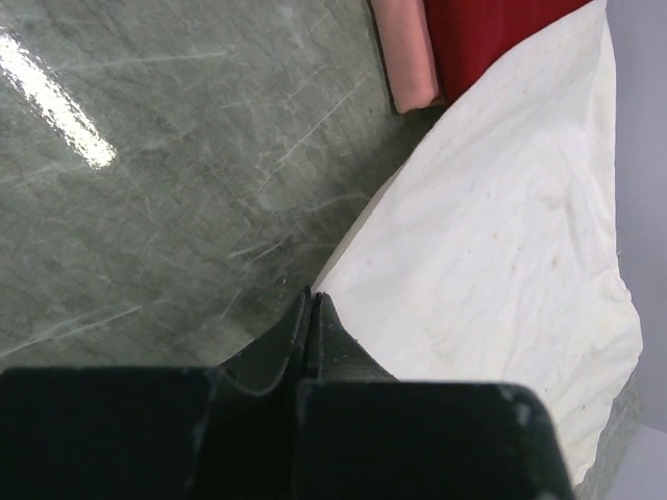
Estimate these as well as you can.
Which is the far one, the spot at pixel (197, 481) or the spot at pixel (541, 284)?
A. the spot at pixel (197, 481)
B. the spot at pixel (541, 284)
B
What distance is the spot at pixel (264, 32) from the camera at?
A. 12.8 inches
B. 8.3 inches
B
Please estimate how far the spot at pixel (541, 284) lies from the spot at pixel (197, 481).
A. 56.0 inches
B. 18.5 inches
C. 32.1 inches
B
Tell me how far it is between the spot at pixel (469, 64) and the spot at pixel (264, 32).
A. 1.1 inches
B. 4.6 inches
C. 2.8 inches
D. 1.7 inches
B
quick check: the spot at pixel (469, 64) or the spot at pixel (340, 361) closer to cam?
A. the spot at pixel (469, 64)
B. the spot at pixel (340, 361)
B
